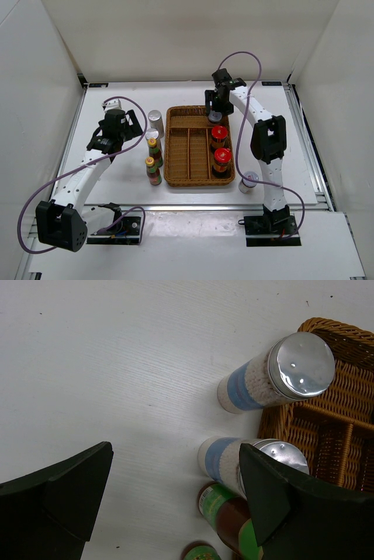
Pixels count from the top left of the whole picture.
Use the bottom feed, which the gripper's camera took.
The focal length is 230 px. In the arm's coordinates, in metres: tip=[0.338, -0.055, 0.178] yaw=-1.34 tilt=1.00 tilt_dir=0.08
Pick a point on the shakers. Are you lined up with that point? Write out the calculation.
Shakers: pixel (225, 455)
Spot straight below the gripper: (151, 446)
Gap right in the picture ≈ 0.065 m
Gap up in the picture ≈ -0.008 m
Picture right, in the arm's axes = (cos(yaw), sin(yaw)) = (cos(-1.34), sin(-1.34)) = (0.229, -0.973)
Picture up, in the arm's axes = (-sin(yaw), cos(yaw)) = (0.973, 0.229)
Move = gap right × picture right + gap up × picture up = 0.065 × (0.229, -0.973) + (-0.008) × (0.973, 0.229) = (0.007, -0.065) m
New position = tip + move = (0.338, -0.055) + (0.007, -0.065) = (0.345, -0.120) m
Distance to move = √(0.007² + (-0.065)²) = 0.065 m
Lined up (within 0.02 m)? 0.065 ≥ 0.02, so no
